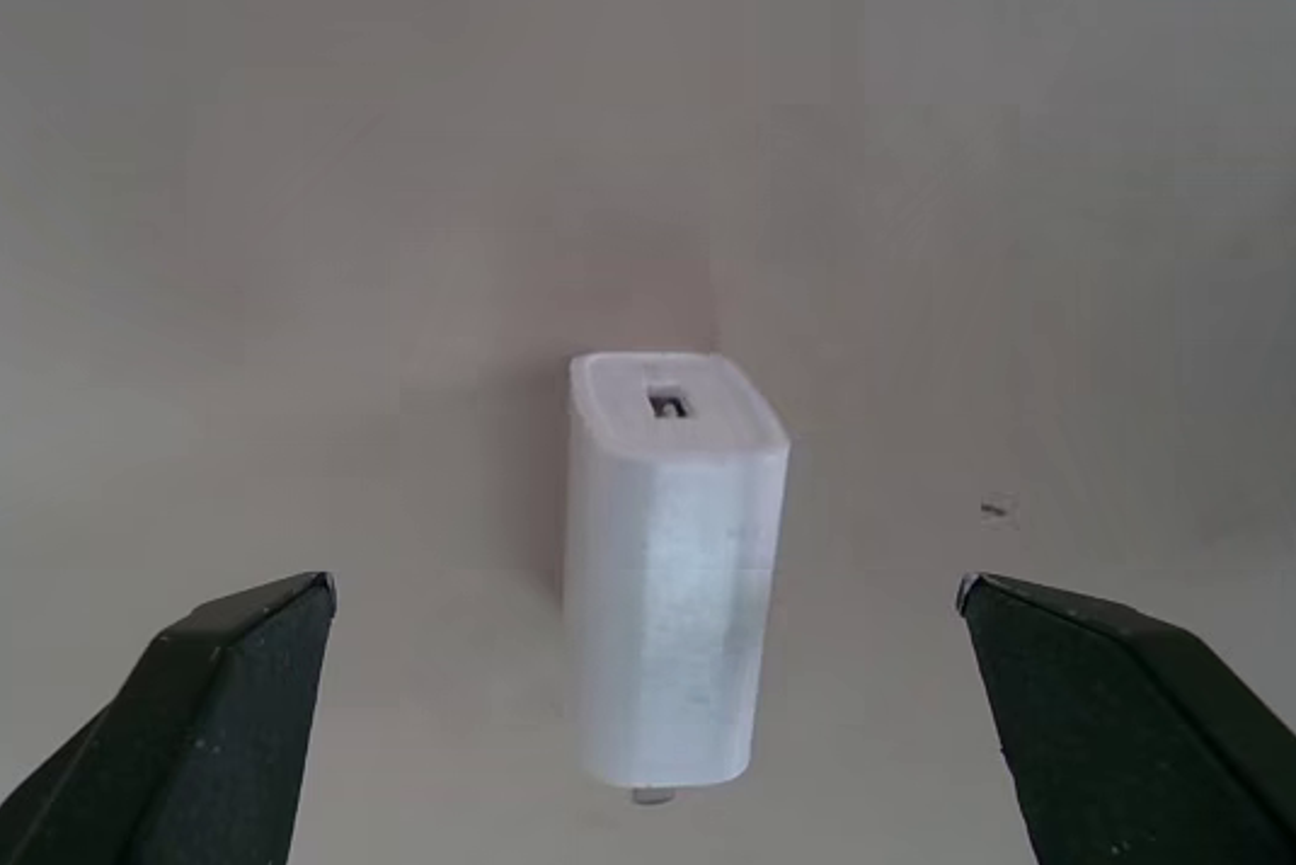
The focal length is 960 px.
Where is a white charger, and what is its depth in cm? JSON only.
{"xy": [674, 585], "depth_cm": 11.6}
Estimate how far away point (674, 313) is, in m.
0.14
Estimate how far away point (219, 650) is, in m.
0.07
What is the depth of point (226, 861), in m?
0.07
